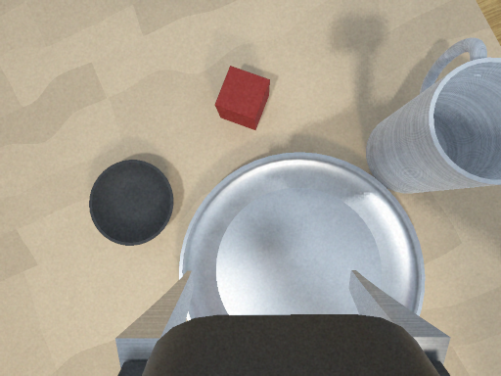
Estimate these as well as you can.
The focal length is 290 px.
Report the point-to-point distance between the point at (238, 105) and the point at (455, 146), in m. roughly 0.216 metres
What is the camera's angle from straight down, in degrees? roughly 5 deg
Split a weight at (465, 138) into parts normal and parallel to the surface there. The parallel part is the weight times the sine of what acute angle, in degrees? roughly 90 deg
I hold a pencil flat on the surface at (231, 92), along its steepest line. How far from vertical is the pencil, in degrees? roughly 90 deg
